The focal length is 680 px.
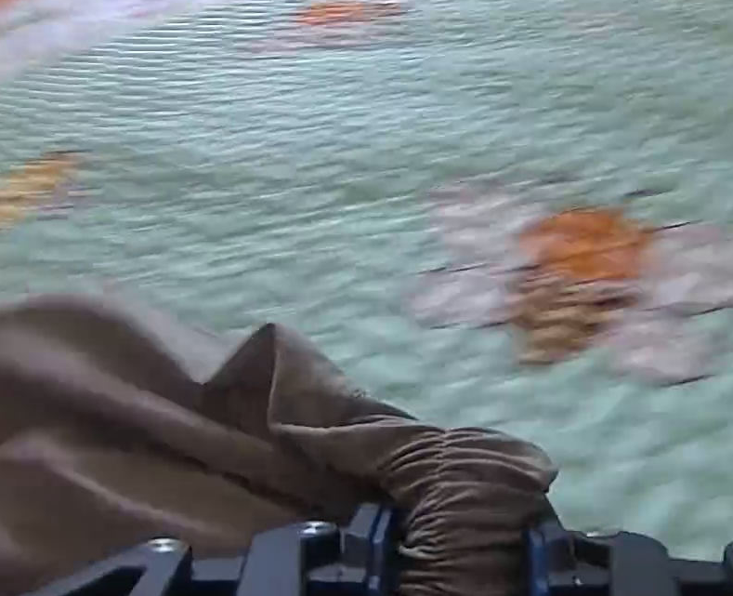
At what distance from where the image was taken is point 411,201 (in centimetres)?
30.1

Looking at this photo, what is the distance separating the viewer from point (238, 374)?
168 mm

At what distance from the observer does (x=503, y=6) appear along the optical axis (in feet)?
1.597

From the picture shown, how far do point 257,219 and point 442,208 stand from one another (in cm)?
8.7

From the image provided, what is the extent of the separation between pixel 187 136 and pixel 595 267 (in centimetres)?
27.7

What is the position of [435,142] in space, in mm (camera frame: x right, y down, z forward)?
(33, -77, 337)

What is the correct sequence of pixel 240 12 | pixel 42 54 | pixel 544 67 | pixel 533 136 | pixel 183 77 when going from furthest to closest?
pixel 42 54
pixel 240 12
pixel 183 77
pixel 544 67
pixel 533 136

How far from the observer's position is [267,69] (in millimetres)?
479

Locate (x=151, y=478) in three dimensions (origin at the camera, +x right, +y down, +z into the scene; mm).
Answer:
(-56, 45, 167)

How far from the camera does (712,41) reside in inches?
14.88

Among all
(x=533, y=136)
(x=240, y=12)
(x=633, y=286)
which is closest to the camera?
(x=633, y=286)

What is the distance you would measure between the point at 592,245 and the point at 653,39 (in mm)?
220

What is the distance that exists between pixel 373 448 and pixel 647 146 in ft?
0.750

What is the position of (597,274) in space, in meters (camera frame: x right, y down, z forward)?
(0.083, -0.009, 0.239)

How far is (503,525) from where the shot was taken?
4.56 inches

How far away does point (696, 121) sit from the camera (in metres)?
0.306

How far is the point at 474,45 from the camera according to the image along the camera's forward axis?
432 mm

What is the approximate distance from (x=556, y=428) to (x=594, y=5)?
1.252ft

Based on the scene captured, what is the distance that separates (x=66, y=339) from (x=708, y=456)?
0.189 m

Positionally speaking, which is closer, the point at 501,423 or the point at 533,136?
the point at 501,423

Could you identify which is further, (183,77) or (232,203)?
(183,77)

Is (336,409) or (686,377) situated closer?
(336,409)

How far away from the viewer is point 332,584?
0.290 feet
